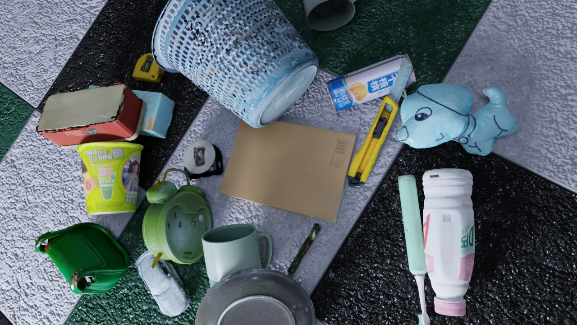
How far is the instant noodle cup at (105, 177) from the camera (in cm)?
73.9
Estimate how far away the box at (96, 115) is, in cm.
72.1
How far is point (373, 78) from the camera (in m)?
0.64
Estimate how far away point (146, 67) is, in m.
0.80
